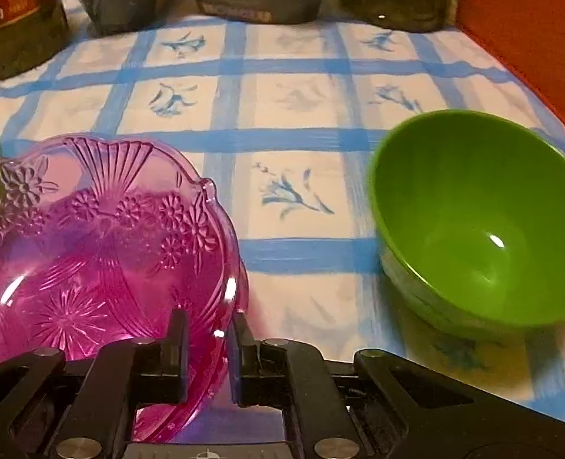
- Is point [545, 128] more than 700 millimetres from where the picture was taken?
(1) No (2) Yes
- 1
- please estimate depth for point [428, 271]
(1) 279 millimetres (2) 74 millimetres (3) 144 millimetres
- 1
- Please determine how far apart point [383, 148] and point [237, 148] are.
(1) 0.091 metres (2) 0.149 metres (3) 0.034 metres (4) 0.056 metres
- 2
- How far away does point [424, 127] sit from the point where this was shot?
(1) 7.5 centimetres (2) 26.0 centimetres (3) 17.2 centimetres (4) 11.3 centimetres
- 2
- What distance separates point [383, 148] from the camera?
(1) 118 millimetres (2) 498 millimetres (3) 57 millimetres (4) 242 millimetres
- 4
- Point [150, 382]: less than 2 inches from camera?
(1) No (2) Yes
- 1
